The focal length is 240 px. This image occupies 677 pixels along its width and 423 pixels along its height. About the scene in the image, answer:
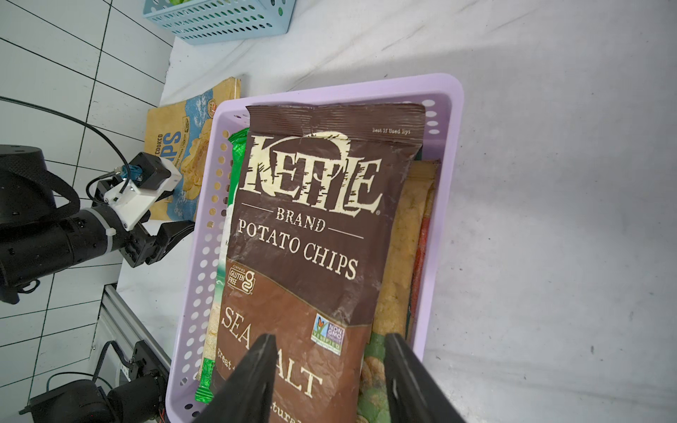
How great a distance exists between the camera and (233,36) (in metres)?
0.395

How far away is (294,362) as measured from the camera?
0.178 metres

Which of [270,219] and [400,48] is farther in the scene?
[400,48]

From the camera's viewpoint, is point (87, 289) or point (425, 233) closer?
point (425, 233)

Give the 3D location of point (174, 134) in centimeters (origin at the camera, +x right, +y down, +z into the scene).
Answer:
(-29.0, -13.3, 44.1)

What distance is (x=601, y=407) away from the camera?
162mm

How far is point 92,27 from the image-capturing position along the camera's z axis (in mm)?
439

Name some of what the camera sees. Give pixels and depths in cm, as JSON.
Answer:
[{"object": "blue lattice basket", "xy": [220, 21], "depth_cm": 36.7}, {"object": "brown Kettle potato chips bag", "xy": [311, 227], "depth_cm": 19.1}, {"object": "lilac basket", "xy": [443, 95], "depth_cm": 16.1}, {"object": "tan CHIPS bag", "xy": [183, 146], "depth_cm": 42.3}]

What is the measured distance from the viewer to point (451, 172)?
150 millimetres

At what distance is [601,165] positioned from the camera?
173mm

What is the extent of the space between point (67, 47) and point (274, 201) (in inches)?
21.16

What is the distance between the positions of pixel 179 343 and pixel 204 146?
266 mm

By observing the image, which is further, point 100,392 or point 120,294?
point 120,294

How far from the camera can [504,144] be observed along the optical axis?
0.203 meters

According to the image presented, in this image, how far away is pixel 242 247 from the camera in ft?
0.750

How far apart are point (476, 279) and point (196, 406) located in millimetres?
325

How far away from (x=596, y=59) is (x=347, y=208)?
218mm

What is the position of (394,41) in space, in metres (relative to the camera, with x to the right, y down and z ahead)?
(0.071, -0.174, 0.260)
